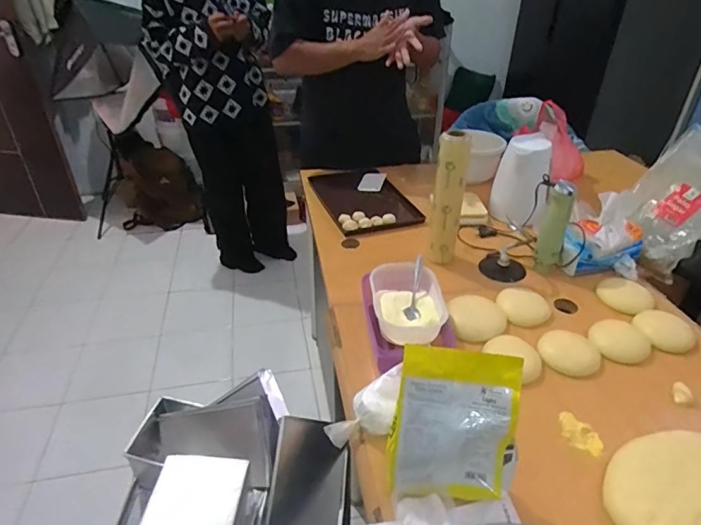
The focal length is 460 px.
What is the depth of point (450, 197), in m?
1.015
